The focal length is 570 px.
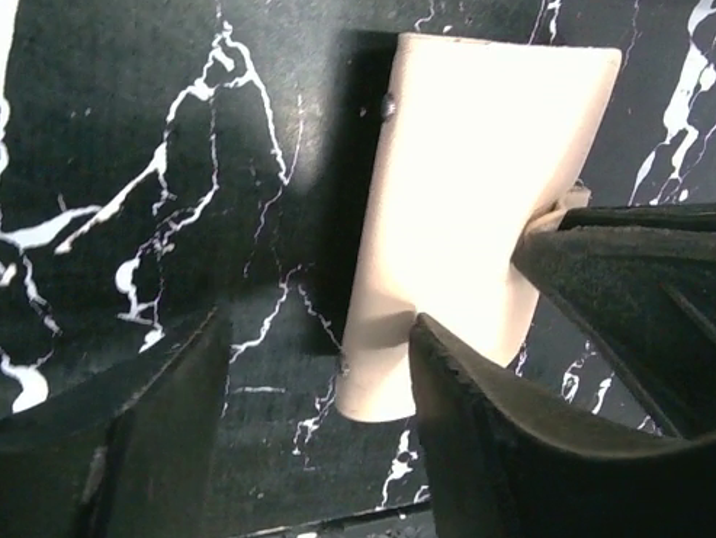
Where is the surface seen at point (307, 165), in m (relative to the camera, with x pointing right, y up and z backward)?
(-0.013, 0.027, -0.147)

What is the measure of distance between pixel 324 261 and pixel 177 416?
0.071 metres

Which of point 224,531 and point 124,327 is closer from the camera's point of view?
point 124,327

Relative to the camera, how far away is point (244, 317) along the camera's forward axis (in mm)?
163

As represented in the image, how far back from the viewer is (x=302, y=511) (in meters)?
0.220

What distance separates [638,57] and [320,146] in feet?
0.334

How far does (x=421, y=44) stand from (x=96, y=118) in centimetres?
7.4

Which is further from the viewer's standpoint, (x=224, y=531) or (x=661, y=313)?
(x=224, y=531)

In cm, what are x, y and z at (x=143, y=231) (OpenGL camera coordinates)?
(-5.3, 0.9, -13.8)

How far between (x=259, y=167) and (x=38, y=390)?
8.5 cm

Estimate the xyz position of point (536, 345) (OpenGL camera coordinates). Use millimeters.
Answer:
(68, -29, -224)

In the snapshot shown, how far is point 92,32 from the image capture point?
112 millimetres

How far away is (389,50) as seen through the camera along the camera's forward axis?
0.458ft

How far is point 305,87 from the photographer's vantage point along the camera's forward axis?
0.136m

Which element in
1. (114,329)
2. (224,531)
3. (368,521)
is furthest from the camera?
(368,521)

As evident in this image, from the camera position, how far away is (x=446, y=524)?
11.1 centimetres

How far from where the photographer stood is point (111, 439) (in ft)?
0.237

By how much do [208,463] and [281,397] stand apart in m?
0.055

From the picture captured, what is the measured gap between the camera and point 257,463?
7.75 inches

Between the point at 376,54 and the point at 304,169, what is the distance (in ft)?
0.110

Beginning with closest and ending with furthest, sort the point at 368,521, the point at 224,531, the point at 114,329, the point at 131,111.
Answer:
the point at 131,111 < the point at 114,329 < the point at 224,531 < the point at 368,521

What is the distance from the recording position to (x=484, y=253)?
0.519 ft
